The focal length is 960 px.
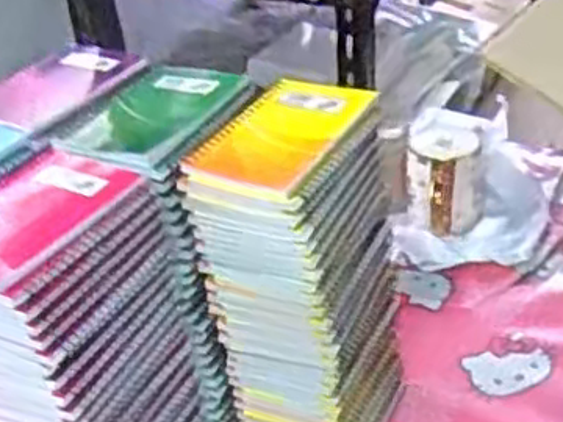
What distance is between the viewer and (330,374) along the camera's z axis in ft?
2.24

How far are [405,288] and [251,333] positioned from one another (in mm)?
281

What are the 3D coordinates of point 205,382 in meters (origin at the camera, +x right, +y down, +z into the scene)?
(-0.058, 0.134, 0.750)

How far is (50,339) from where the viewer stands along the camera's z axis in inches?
22.88

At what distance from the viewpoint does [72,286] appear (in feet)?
1.93

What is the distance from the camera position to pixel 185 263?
68.8 centimetres

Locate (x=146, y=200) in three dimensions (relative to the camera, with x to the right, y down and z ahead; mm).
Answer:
(-86, -6, 636)

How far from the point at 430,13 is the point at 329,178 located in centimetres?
110.7

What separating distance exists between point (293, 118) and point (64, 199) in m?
0.17

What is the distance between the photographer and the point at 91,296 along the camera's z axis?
0.60 m

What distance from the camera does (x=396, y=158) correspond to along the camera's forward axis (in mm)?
1056

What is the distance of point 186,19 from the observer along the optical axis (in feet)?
5.76

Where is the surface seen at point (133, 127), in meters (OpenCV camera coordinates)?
(-0.104, -0.058, 0.710)

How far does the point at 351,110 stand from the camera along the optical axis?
67.9 centimetres

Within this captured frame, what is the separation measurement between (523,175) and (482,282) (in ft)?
0.57

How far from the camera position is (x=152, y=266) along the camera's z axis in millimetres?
659
